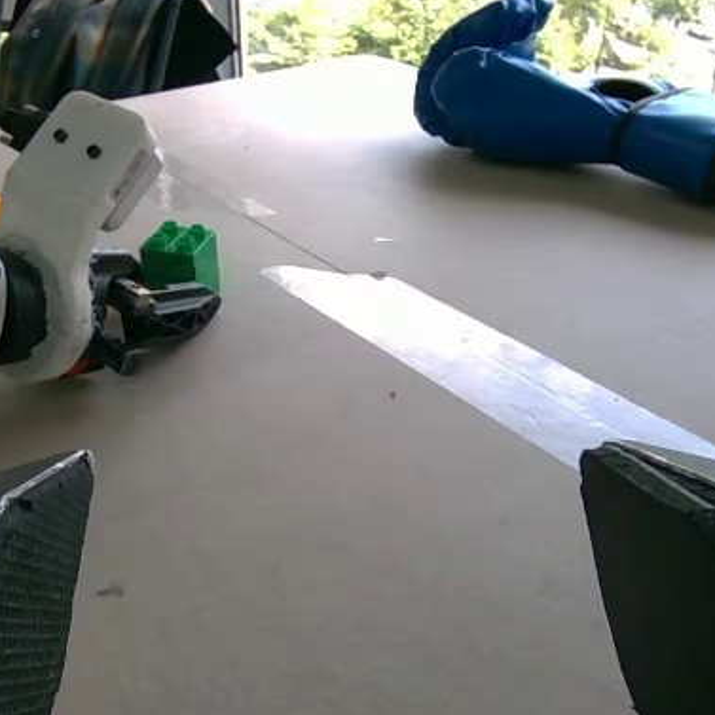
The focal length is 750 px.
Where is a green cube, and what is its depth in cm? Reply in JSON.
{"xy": [179, 255], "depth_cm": 36.7}
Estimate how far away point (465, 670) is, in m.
0.22
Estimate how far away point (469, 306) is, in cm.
39.7
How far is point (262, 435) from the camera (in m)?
0.32
